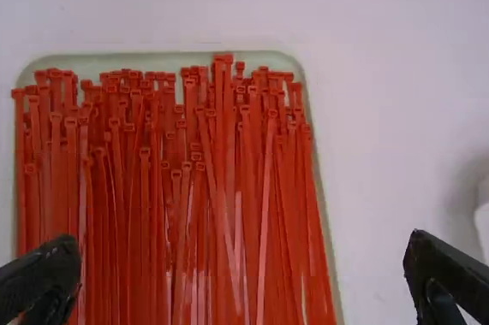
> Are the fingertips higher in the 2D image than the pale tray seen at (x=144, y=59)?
No.
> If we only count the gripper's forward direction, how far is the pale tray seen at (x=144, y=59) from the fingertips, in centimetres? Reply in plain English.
In the gripper's forward direction, the gap from the tips to the pale tray seen at (x=144, y=59) measures 23.9 centimetres.
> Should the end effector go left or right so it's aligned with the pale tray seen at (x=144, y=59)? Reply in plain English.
To line up with the pale tray seen at (x=144, y=59), the gripper must shift left.
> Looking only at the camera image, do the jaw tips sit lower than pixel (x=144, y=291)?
No.
